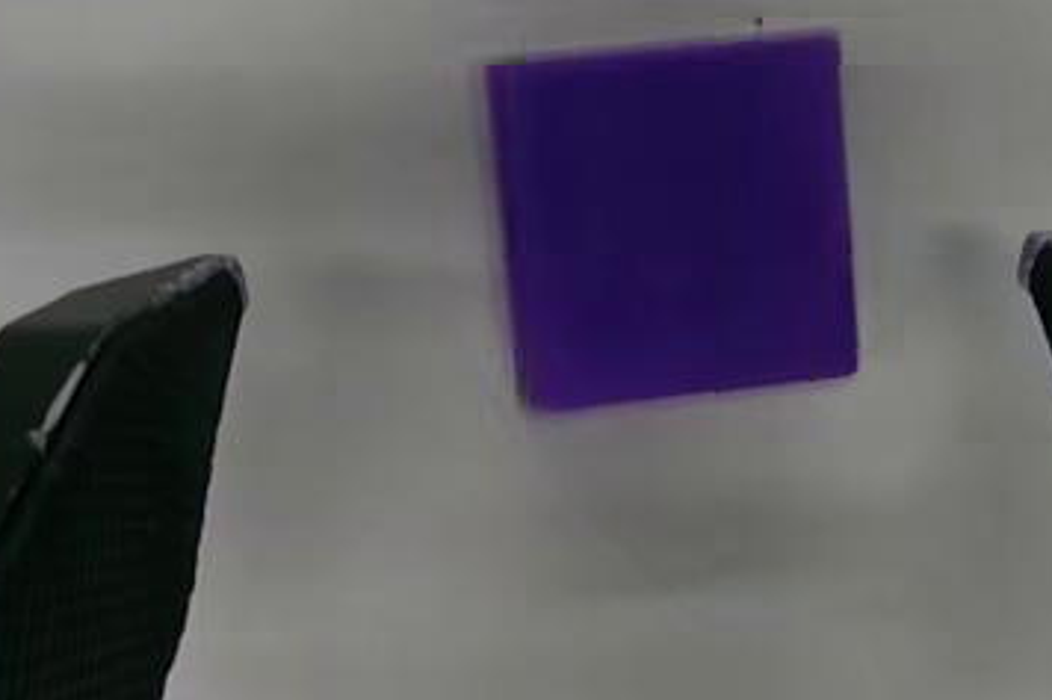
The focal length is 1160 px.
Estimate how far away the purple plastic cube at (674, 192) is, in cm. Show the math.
Real size ≈ 3.3 cm
Endpoints: (660, 45), (694, 395)
Apparent size = √((694 − 660)² + (395 − 45)²) = 352 px
Distance = focal length × real size ÷ apparent size = 1160 × 3.3 ÷ 352 = 10.9 cm
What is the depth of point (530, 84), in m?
0.109
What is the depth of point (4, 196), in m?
0.112
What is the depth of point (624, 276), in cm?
10.7
